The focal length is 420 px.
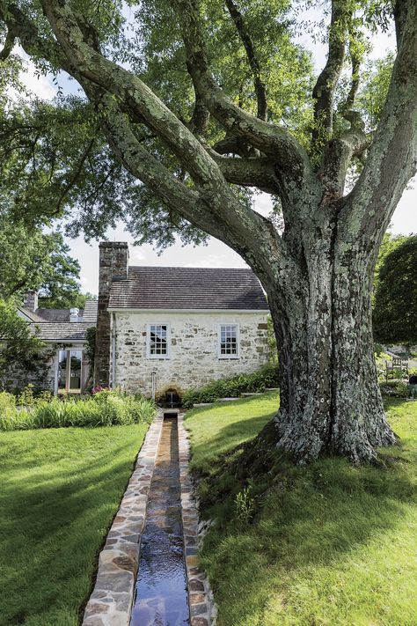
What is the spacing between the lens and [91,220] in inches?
462

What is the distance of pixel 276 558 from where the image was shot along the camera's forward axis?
3713mm

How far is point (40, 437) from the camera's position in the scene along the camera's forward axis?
10.3 meters

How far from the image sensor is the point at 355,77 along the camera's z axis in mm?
7883

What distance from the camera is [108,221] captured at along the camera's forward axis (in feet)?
39.1

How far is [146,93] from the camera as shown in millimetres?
5211

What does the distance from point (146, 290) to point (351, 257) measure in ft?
47.4

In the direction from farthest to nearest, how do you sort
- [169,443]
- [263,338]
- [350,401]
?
[263,338], [169,443], [350,401]

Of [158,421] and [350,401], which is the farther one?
[158,421]

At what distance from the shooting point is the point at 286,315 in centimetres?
542

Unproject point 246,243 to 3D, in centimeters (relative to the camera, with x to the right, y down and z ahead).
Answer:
(48, -88, 532)

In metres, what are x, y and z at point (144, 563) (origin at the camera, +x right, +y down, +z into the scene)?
(-0.69, 2.71, 4.56)

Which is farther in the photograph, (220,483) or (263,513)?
(220,483)

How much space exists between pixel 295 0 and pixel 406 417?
8313 millimetres

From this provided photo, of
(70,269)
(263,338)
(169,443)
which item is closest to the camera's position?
(169,443)

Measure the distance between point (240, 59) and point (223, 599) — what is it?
30.0 feet

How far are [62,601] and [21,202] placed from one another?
8804mm

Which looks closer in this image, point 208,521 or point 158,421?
point 208,521

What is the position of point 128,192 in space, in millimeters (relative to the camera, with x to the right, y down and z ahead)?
(-2157, -3230, 11305)

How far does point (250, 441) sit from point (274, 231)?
3218 millimetres

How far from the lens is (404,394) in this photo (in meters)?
12.3

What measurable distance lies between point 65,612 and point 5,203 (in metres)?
21.0

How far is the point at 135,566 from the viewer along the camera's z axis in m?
4.27
